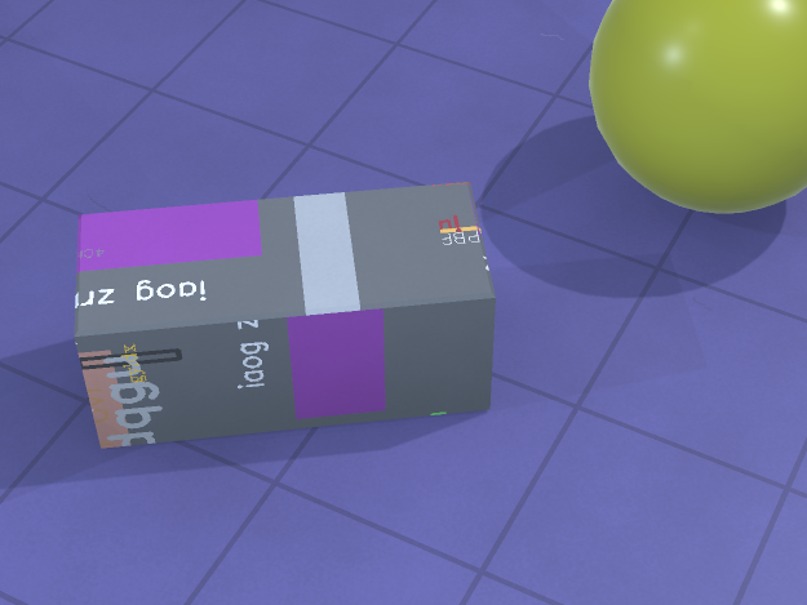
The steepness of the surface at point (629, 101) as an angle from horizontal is 77 degrees.
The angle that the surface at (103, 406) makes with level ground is 90 degrees.
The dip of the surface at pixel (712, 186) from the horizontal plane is 77 degrees.
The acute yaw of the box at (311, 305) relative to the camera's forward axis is 84 degrees.
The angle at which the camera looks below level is 47 degrees.
